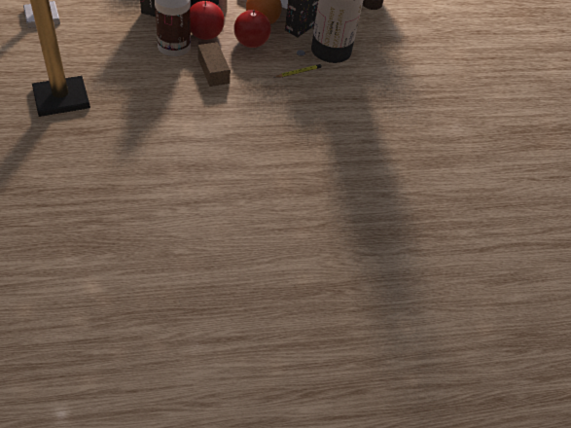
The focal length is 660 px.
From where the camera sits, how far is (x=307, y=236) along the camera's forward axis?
1096mm

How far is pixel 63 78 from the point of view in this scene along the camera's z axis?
1.196 meters

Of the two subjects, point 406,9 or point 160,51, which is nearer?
point 160,51

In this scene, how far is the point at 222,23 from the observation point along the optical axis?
1.362 meters

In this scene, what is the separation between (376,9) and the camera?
4.987 ft

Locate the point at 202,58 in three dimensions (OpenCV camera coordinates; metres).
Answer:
(-0.165, -0.310, 1.307)

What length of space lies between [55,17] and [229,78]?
0.400 meters

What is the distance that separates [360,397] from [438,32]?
907 mm

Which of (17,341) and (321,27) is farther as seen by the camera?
(321,27)

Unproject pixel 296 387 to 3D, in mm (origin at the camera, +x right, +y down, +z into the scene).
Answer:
(15, 246, 930)

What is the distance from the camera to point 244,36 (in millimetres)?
1345

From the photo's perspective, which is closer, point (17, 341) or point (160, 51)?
point (17, 341)

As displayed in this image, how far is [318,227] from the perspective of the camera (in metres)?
1.111

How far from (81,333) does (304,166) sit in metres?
0.487

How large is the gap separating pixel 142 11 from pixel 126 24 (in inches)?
2.04

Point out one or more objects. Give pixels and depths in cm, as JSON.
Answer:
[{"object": "box", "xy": [213, 64], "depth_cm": 129.1}]

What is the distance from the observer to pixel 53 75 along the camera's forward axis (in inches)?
46.39

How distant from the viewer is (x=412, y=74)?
1.388 meters
